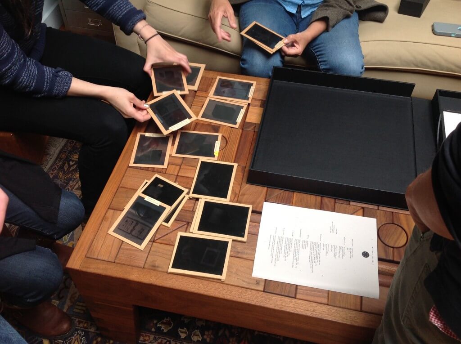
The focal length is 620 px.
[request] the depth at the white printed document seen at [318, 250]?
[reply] That's 4.8 feet.
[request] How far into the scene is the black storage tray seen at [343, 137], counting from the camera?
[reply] Roughly 5.4 feet from the viewpoint.
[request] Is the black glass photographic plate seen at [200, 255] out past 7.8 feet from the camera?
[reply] no
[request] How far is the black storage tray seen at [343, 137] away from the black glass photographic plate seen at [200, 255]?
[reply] Straight line: 1.7 feet.
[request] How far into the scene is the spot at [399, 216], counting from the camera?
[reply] The camera is 5.0 feet from the spot at [399, 216].
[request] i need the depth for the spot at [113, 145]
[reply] Depth: 5.7 feet.
